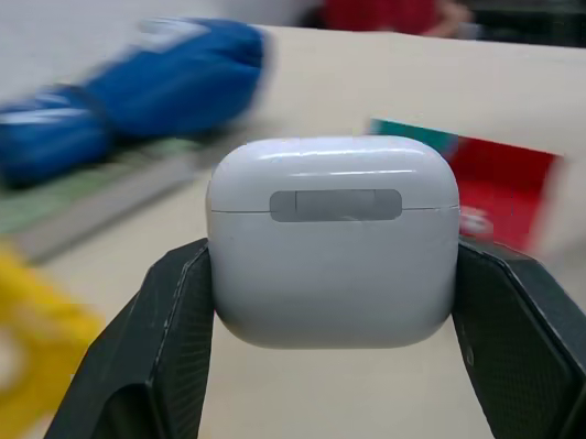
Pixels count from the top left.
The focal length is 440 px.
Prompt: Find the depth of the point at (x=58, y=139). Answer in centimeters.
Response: Maybe 33.8 centimeters.

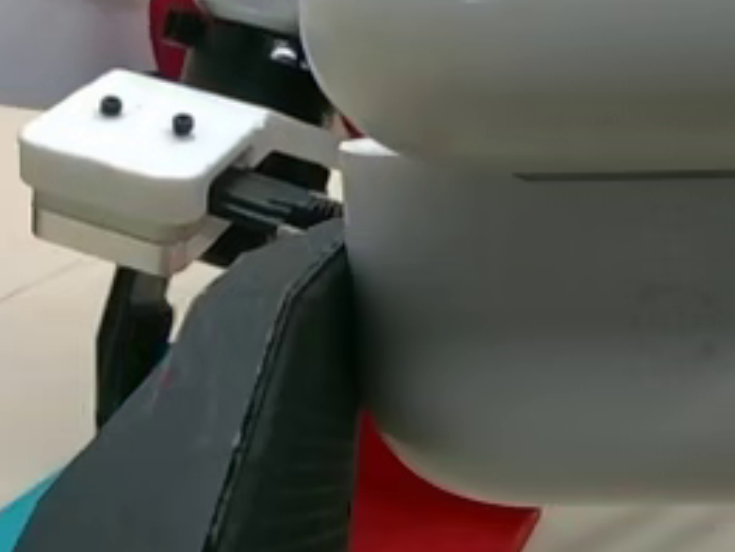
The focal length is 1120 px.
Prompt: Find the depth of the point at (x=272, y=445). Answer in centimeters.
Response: Maybe 7.0 centimeters.

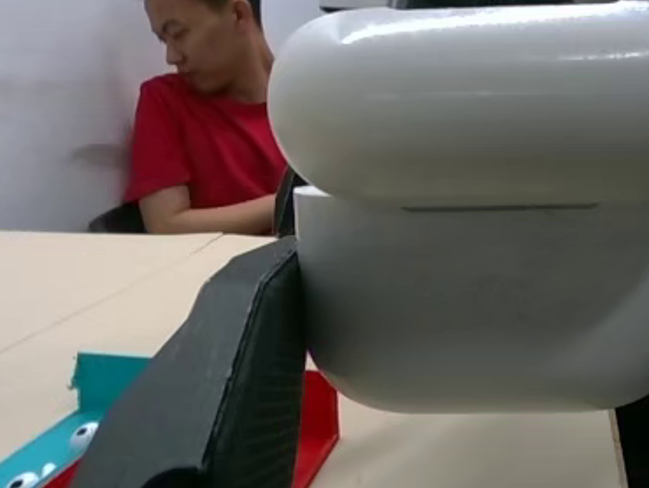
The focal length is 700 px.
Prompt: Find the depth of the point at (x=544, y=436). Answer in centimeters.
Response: Maybe 34.5 centimeters.

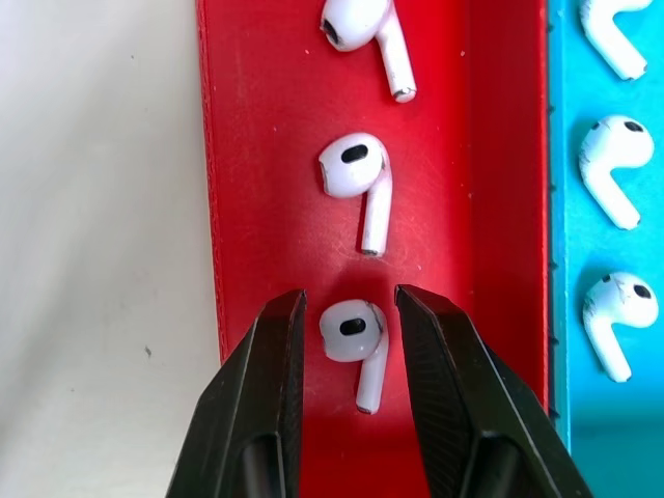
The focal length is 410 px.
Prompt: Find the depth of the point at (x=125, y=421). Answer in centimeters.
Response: Maybe 11.9 centimeters.

